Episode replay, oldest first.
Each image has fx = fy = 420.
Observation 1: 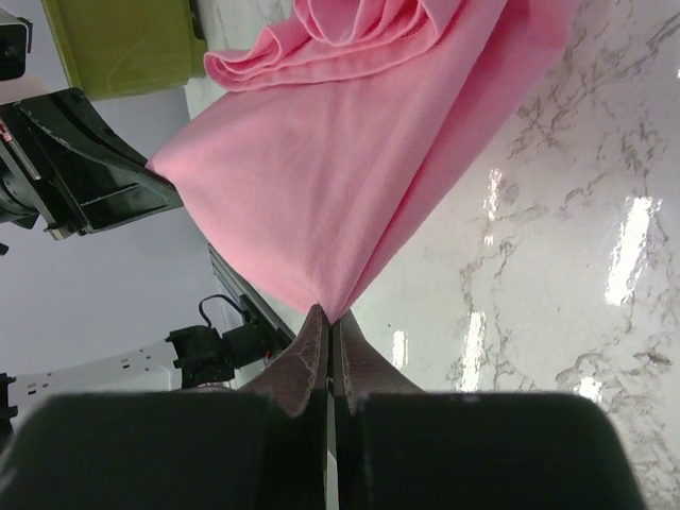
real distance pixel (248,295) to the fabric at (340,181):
59 cm.
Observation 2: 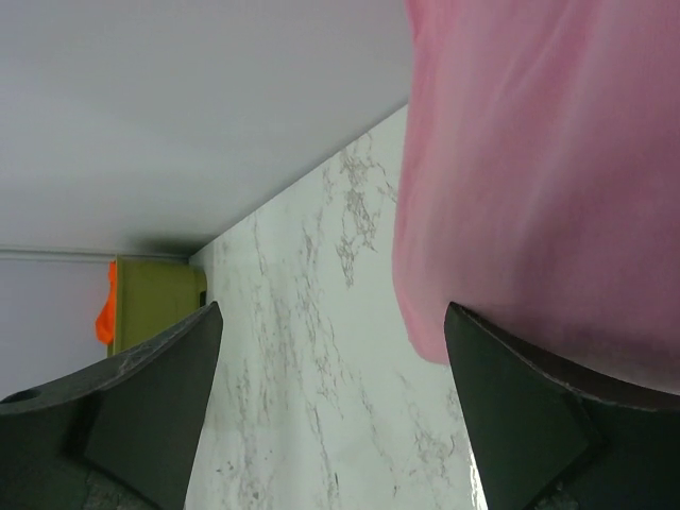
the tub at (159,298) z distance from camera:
80 cm.
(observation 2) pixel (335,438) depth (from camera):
40 cm.
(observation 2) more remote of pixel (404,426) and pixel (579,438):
Pixel (404,426).
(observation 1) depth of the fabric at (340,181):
17 cm.
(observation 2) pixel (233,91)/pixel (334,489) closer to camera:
Pixel (233,91).
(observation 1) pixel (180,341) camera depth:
61 cm.
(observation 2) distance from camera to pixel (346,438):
38 cm.
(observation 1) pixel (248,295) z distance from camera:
73 cm.
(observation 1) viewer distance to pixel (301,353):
10 cm.
